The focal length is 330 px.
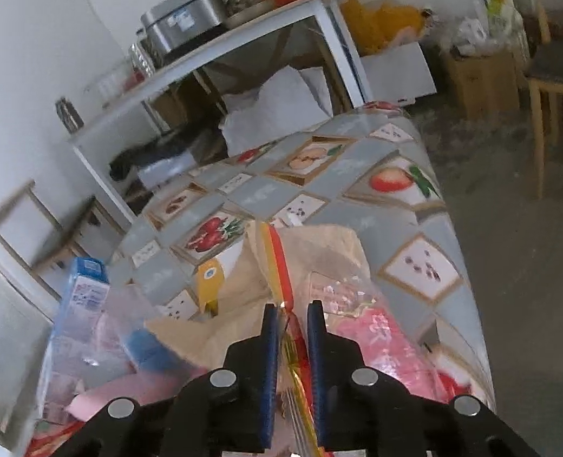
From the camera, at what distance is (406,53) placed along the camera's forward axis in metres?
1.40

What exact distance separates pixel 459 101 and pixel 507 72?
0.28 metres

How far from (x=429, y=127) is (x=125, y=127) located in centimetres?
165.7

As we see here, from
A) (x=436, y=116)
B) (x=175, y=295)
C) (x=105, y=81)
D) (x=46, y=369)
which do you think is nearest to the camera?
(x=46, y=369)

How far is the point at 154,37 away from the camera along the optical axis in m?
0.89

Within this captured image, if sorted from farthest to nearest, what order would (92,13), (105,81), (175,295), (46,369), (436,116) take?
(92,13) → (436,116) → (105,81) → (175,295) → (46,369)

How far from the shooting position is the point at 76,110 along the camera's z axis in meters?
1.15

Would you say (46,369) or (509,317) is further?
(509,317)

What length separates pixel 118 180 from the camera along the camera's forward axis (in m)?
1.40

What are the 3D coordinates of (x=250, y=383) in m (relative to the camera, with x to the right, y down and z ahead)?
(-0.008, 0.040, 0.079)

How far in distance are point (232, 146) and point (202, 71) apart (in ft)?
3.20

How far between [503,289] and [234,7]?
1121mm

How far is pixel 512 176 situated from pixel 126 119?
1958mm

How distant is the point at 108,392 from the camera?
0.800 feet

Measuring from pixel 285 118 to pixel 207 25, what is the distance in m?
0.63

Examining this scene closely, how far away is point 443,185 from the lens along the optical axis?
3.432ft

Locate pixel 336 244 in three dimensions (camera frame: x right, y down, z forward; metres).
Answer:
(0.054, 0.016, 0.323)

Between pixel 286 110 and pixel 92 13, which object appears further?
pixel 92 13

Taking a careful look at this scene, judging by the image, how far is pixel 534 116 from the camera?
2.142ft

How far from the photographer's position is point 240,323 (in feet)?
0.76

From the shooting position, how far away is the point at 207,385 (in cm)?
7.4

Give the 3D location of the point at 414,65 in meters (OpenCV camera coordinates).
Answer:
(0.655, -0.810, 1.417)

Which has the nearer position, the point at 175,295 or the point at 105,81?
the point at 175,295
